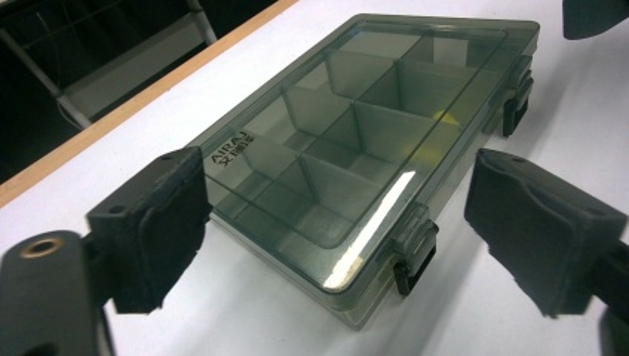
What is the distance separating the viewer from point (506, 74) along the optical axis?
166 millimetres

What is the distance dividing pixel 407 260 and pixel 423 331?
0.04 metres

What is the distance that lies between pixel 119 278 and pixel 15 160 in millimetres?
1773

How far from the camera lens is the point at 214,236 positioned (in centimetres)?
20.0

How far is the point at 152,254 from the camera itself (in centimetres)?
7.1

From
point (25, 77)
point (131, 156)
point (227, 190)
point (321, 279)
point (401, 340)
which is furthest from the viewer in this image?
point (25, 77)

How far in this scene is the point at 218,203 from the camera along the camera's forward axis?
0.15 meters

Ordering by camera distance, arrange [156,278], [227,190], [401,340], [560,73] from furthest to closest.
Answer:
[560,73] > [227,190] > [401,340] > [156,278]

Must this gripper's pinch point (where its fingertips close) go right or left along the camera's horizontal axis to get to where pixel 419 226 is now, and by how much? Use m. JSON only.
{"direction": "right", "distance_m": 0.031}

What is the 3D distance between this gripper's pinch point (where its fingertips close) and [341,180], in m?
0.04

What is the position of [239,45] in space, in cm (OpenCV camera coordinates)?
(-9.4, -16.9, 40.9)

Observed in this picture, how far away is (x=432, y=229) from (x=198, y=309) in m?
0.12

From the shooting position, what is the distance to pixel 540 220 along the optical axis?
0.07 m

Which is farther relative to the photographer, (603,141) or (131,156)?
(131,156)

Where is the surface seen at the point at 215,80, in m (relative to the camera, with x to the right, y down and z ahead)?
(-0.107, -0.106, 0.353)

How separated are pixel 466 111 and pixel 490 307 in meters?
0.09

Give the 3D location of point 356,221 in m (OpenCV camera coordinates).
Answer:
(0.017, 0.017, 0.124)

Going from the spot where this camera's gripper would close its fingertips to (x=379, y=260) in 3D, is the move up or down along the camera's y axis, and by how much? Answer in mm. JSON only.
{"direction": "down", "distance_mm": 23}

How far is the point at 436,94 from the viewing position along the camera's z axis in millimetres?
200

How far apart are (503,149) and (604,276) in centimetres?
14.3

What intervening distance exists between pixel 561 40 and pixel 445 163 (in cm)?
19.8

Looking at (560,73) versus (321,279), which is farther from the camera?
(560,73)

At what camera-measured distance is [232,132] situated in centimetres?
20.3

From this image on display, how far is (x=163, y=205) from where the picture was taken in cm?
7.6

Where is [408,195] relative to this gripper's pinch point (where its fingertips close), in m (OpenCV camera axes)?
(0.027, 0.000, 0.015)

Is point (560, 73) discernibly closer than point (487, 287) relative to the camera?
No

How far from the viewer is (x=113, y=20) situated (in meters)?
1.54
